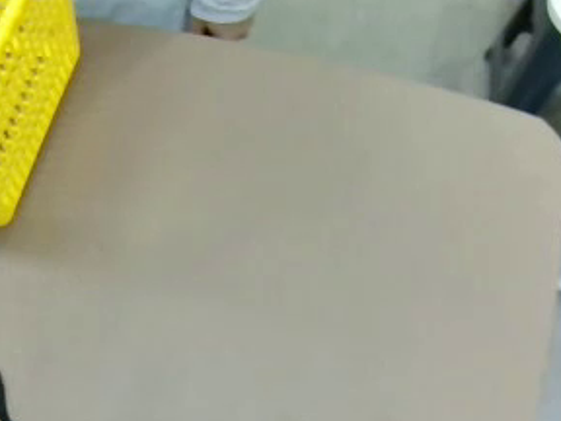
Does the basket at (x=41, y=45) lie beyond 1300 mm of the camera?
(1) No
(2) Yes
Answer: (1) No
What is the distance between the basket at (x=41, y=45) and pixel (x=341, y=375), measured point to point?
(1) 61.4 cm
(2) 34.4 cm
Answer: (2) 34.4 cm
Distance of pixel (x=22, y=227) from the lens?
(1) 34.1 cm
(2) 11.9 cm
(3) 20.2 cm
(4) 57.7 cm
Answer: (4) 57.7 cm
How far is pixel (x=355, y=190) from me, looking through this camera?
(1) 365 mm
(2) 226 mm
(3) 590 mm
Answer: (3) 590 mm
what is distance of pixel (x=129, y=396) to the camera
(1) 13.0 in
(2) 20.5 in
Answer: (2) 20.5 in
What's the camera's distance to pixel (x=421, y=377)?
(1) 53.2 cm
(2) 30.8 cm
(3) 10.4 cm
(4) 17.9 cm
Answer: (1) 53.2 cm
